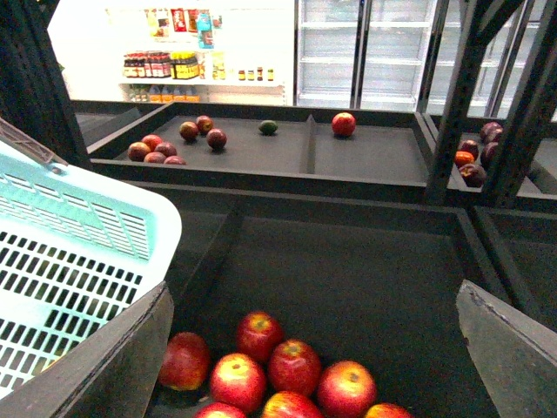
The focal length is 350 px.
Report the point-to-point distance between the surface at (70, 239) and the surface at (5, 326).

128 mm.

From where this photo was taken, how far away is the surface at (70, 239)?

490 mm.

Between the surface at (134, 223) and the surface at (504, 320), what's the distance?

372 mm.

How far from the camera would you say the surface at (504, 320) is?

80 mm.

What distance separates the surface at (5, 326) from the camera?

432 mm.

